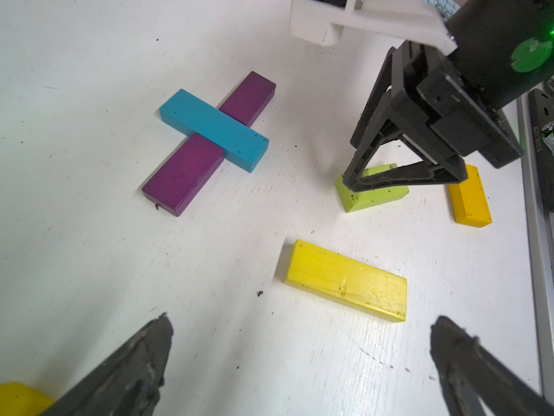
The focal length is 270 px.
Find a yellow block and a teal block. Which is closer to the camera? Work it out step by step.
Yellow block: pixel (329, 275), depth ≈ 19.2 cm
Teal block: pixel (186, 112), depth ≈ 22.5 cm
Comparison: 19.2 < 22.5
Closer to the camera: yellow block
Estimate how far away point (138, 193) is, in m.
0.200
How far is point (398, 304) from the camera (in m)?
0.194
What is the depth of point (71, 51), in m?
0.246
